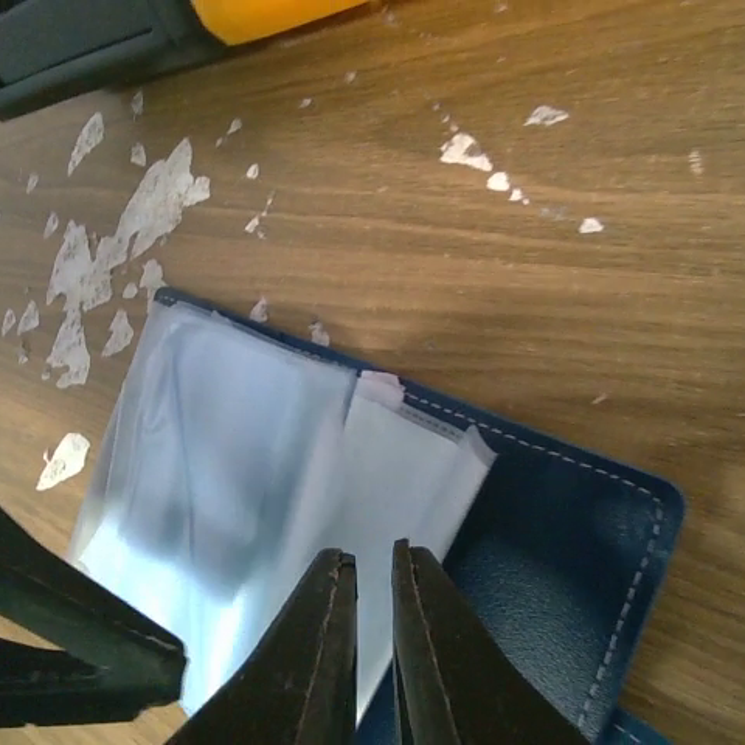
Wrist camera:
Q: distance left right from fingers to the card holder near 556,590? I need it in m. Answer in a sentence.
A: The left/right gap between the gripper fingers and the card holder near 556,590 measures 0.035 meters right.
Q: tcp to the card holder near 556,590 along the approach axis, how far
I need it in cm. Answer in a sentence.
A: Counting only the direction the gripper points, the card holder near 556,590 is ahead of the jaw tips by 1.4 centimeters.
